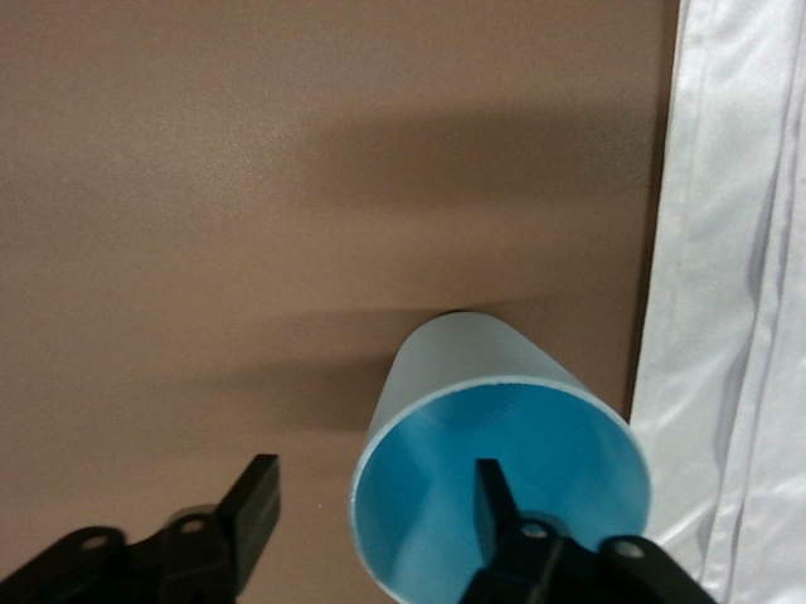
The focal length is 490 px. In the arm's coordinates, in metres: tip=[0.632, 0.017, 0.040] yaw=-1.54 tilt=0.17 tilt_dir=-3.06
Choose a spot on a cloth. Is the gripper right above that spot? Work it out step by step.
Cloth: pixel (731, 315)
Spot straight below the gripper: (376, 491)
Offset right in the image ≈ 0.141 m
Offset up in the image ≈ 0.047 m
Image right, in the arm's axes = (cos(yaw), sin(yaw)) = (cos(-1.54), sin(-1.54)) = (0.031, -1.000)
Image up, in the arm's axes = (-sin(yaw), cos(yaw)) = (1.000, 0.031)
Move = offset right × image right + offset up × image up = 0.141 × (0.031, -1.000) + 0.047 × (1.000, 0.031) = (0.051, -0.140) m
Goal = tip + move = (0.632, 0.017) + (0.051, -0.140) = (0.683, -0.123) m
Distance to move = √(0.051² + (-0.140)²) = 0.149 m
Lined up (within 0.02 m)? 0.149 ≥ 0.02, so no
